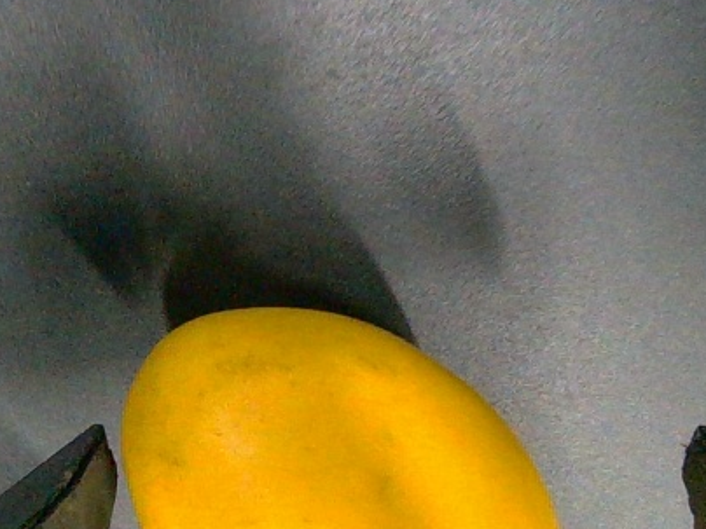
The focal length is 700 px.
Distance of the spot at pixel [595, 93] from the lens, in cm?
11.2 centimeters.
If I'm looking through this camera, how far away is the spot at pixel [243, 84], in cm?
10.2 centimeters.
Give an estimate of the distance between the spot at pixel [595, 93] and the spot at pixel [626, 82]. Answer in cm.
0.5 centimeters.
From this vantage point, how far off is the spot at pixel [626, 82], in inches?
4.4 inches.
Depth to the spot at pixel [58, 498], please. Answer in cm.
7.9 centimeters.
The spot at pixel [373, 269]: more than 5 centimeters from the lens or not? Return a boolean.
True
